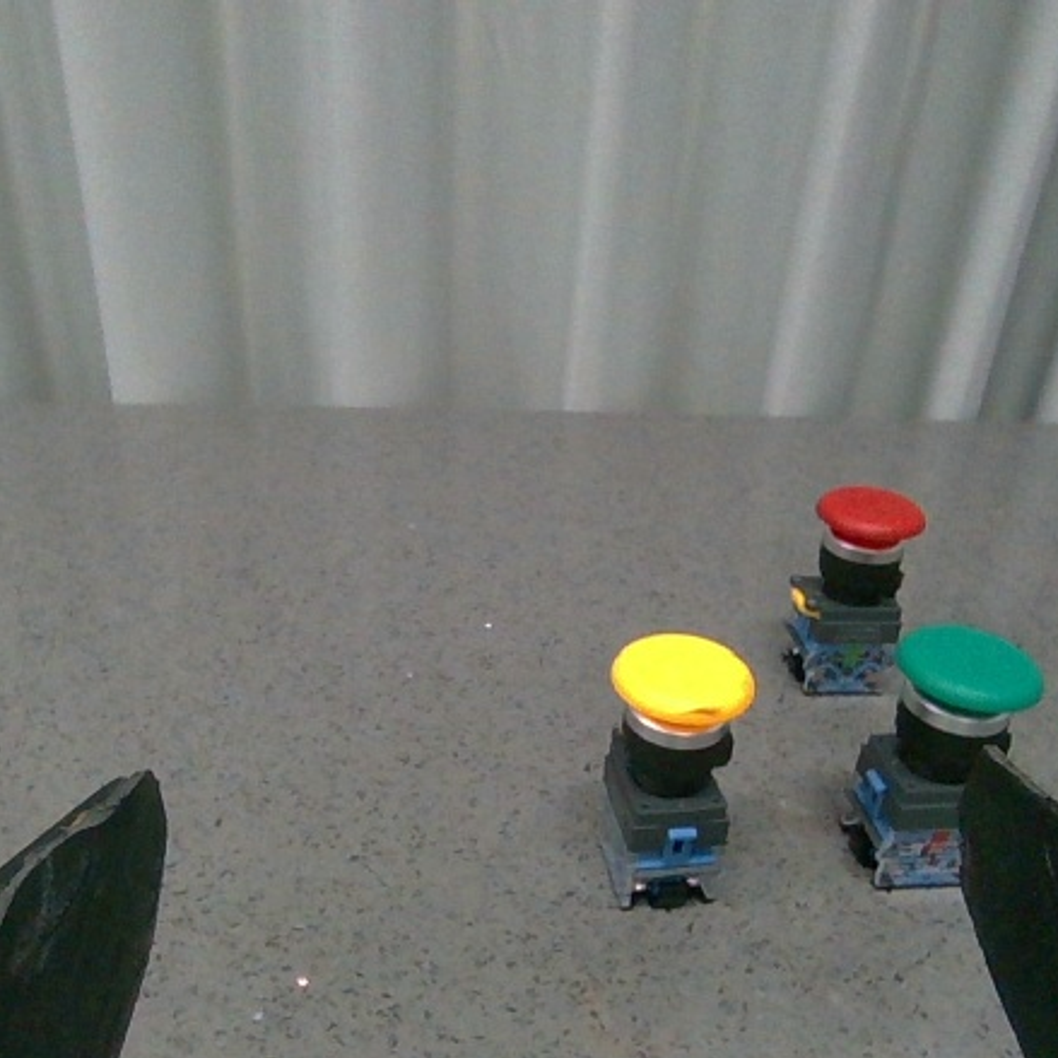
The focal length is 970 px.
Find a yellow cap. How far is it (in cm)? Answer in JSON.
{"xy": [680, 680], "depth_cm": 25.9}
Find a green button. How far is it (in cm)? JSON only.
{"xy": [974, 673], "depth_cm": 26.0}
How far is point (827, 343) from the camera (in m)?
0.661
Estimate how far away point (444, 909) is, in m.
0.283
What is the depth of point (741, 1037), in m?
0.246
